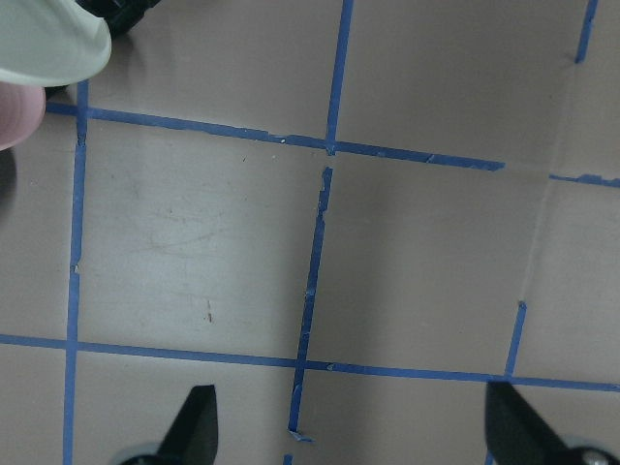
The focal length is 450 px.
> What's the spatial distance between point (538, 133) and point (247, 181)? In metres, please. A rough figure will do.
0.30 metres
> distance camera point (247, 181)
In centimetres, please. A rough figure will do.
45 centimetres
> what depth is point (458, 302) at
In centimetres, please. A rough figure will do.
50 centimetres
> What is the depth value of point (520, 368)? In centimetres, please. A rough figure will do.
52 centimetres
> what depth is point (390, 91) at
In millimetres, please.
447 millimetres
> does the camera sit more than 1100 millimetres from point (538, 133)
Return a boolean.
False
